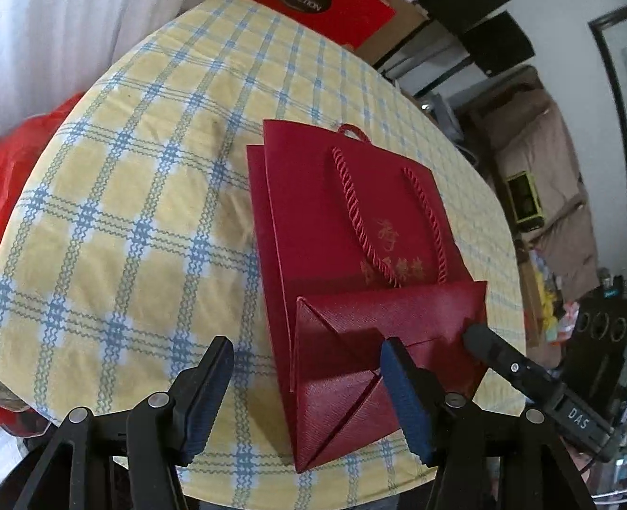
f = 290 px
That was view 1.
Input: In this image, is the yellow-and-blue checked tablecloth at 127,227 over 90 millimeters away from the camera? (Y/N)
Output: Y
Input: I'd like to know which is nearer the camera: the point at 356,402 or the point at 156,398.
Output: The point at 156,398, I think.
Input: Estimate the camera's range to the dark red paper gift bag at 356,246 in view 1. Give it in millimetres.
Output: Somewhere near 145 millimeters.
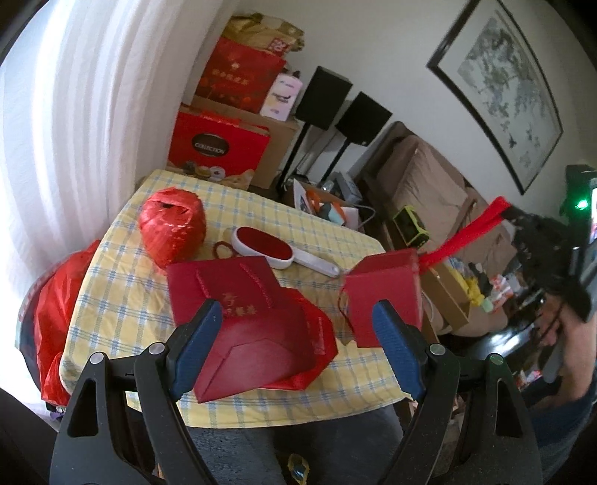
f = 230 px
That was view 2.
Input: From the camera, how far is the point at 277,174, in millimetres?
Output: About 1112 millimeters from the camera.
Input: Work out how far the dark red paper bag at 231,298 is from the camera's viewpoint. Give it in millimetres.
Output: The camera is 261 millimeters from the dark red paper bag at 231,298.
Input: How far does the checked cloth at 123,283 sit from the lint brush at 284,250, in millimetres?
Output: Estimated: 259 millimeters.
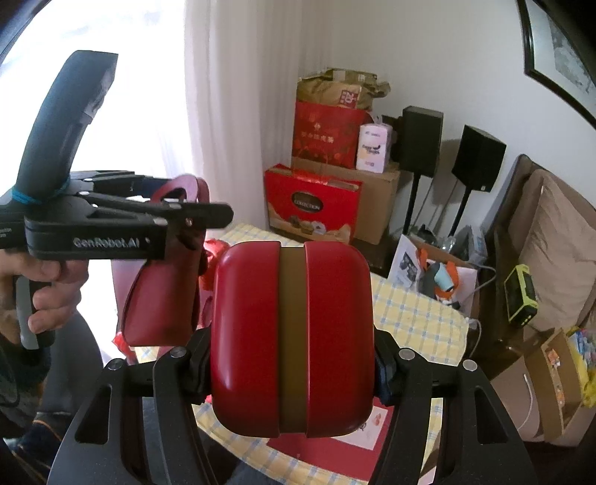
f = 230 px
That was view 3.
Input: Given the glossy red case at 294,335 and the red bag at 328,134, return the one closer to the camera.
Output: The glossy red case, by the look of it.
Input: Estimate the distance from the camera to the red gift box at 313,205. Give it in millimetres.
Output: That's 758 millimeters.
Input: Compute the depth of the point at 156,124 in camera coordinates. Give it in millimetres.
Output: Looks like 401 millimeters.
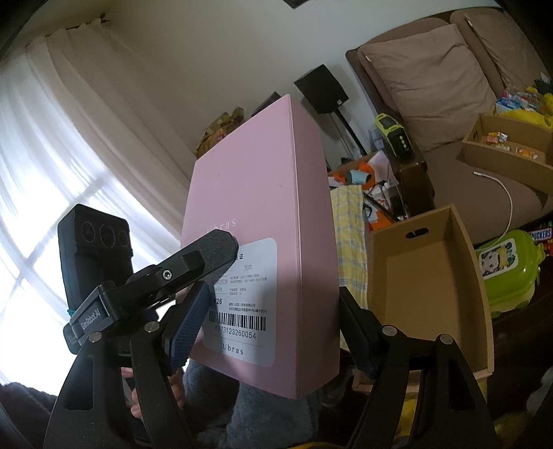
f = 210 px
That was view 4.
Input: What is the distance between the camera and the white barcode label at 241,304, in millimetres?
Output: I'd estimate 102 millimeters.
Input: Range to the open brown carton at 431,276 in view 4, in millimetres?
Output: That's 406 millimeters.
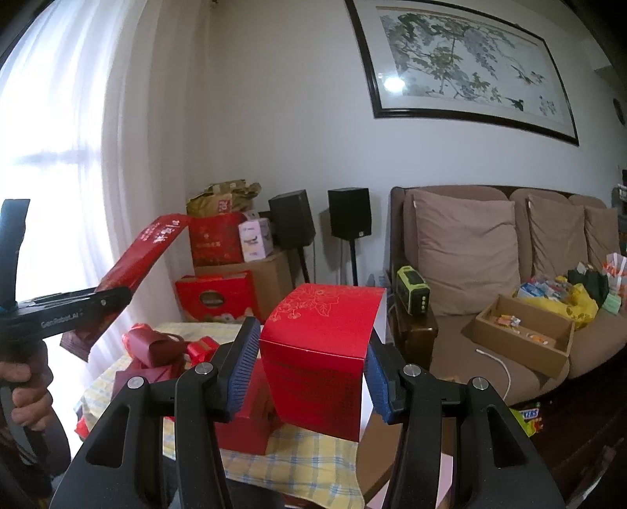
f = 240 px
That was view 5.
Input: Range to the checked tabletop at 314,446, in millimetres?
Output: Its depth is about 266 millimeters.
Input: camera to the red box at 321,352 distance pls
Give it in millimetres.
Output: It's 103 millimeters away.
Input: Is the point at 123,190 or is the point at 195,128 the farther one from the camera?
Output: The point at 195,128 is more distant.
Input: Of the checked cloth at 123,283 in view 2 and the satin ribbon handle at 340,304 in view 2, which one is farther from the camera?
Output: The satin ribbon handle is further away.
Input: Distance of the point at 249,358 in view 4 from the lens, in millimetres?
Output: I'd say 90 millimeters.
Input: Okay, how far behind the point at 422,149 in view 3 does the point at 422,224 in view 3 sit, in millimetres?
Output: Something like 359 millimeters.
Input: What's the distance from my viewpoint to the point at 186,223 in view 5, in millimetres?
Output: 292 millimeters from the camera.
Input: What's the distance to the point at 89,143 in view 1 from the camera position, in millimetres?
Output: Close to 111 millimeters.
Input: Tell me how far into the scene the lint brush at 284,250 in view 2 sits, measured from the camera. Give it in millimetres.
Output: I'd say 387 millimeters.
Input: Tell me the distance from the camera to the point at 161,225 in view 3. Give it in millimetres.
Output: Depth: 97 millimeters.
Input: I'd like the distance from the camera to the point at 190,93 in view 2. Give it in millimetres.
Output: Estimated at 545 millimeters.
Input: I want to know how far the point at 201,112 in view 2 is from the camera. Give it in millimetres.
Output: Roughly 561 millimeters.
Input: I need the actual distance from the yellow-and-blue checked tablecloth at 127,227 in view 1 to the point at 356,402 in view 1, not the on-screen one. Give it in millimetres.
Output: I get 129 millimeters.
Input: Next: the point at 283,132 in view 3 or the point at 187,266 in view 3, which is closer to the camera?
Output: I'd say the point at 187,266 in view 3.
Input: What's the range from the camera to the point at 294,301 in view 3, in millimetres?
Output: Estimated at 75 millimeters.
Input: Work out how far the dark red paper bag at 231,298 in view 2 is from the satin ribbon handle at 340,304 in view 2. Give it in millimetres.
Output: Around 210 millimeters.
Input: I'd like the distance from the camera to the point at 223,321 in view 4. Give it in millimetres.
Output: 107 millimeters, roughly.
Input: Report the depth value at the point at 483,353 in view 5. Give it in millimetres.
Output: Somewhere near 573 millimeters.
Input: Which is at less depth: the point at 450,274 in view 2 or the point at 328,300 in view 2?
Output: The point at 328,300 in view 2 is closest.
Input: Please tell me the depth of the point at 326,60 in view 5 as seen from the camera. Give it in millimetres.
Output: 1006 millimeters.
